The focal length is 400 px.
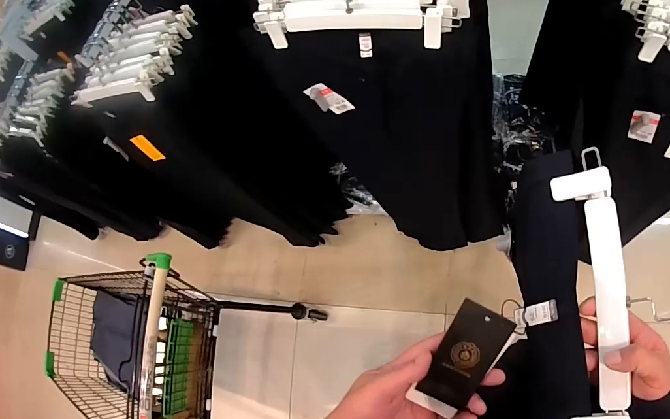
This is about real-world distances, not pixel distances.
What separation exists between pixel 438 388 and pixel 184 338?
0.94 metres

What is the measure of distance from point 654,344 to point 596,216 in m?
0.14

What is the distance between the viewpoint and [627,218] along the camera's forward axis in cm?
76.5

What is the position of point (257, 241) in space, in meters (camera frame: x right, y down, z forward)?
(-0.362, 0.139, 1.852)

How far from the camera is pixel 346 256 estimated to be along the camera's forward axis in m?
1.70

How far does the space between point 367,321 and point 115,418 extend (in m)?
1.07

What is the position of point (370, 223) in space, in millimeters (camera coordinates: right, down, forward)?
(149, 60, 1664)

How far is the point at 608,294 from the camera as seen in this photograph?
0.957ft

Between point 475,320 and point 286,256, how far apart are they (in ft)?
4.96

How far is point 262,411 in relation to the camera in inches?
62.00

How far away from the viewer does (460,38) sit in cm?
53.4

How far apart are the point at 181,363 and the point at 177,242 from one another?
3.499ft

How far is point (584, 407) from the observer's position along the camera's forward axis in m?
0.28

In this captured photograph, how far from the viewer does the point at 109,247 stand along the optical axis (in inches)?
85.52

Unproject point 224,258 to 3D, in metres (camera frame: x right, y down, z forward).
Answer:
(-0.545, 0.219, 1.907)

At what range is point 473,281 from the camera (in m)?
1.53

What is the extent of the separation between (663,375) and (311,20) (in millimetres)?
615

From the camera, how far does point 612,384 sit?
0.27 m
